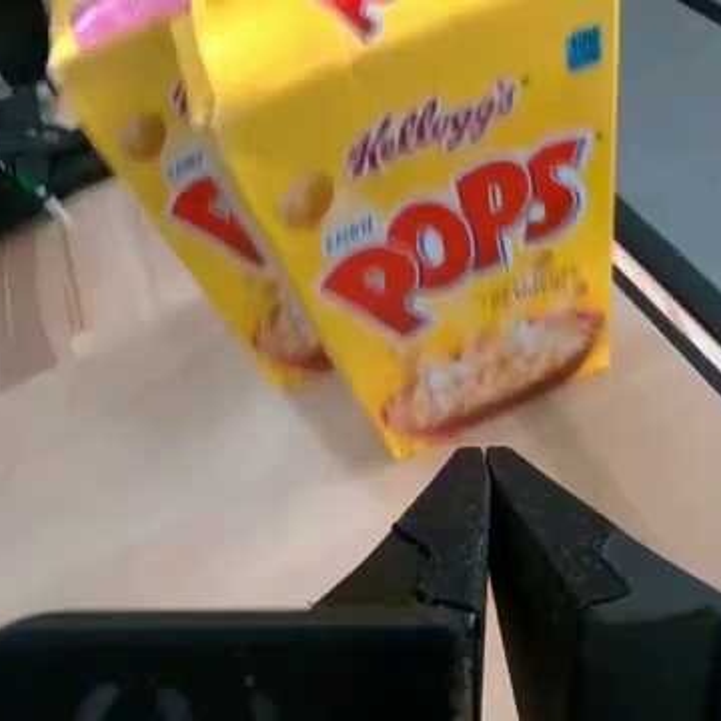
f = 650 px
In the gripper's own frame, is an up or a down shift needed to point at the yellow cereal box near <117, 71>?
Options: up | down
up
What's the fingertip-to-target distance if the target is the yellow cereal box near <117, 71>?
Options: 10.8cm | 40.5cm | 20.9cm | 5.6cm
10.8cm
